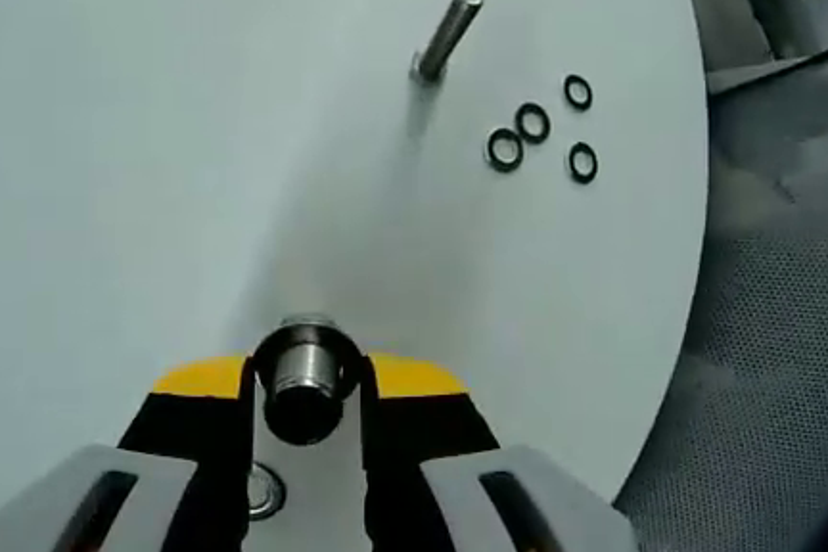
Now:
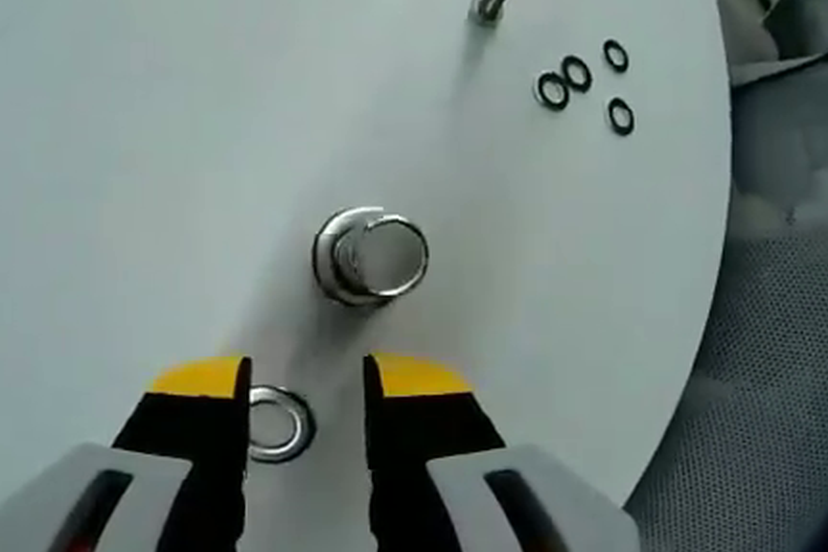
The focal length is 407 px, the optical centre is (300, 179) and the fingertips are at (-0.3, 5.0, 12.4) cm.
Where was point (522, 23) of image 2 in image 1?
[468, 74]
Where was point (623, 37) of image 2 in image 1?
[586, 68]
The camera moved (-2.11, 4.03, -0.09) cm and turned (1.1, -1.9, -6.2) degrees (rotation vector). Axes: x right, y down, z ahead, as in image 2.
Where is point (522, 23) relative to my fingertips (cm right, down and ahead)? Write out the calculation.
In image 1: (468, 74)
Lens distortion: too large to triangulate
Depth by eye ≈ 16.6 cm
Right of the camera ≈ 10.8 cm
Down from the camera ≈ -7.6 cm
From the fingertips = (right, down, depth) - fingertips = (10.8, -7.6, 16.6) - (-0.3, 5.0, 12.4) = (11.1, -12.6, 4.2) cm
Would closing now pinch that exact spot? no
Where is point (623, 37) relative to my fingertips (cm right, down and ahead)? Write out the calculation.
In image 1: (586, 68)
Lens distortion: too large to triangulate
Depth by eye ≈ 16.3 cm
Right of the camera ≈ 18.1 cm
Down from the camera ≈ -7.9 cm
From the fingertips = (right, down, depth) - fingertips = (18.1, -7.9, 16.3) - (-0.3, 5.0, 12.4) = (18.4, -12.9, 3.9) cm
Would closing now pinch that exact spot? no
